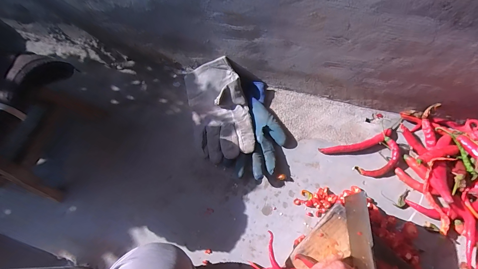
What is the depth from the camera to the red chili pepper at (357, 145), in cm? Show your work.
Opposite edges: (320, 152), (392, 131)
True size parallel to the image plane ≈ 15.0 cm
Apparent size = √((392 - 320)² + (152 - 131)²) = 75 px
Focal length ≈ 260 px
Depth = focal length · true size / apparent size = 260 · 15.0 / 75 = 52.0 cm
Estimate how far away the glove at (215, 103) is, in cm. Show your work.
Opposite edges: (205, 63), (233, 159)
True size parallel to the image plane ≈ 21.2 cm
Apparent size = √((233 - 205)² + (159 - 63)²) = 100 px
Depth = focal length · true size / apparent size = 260 · 21.2 / 100 = 55.1 cm
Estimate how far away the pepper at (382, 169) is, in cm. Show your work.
Opposite edges: (361, 174), (395, 141)
True size parallel to the image plane ≈ 9.2 cm
Apparent size = √((395 - 361)² + (174 - 141)²) = 47 px
Depth = focal length · true size / apparent size = 260 · 9.2 / 47 = 50.9 cm
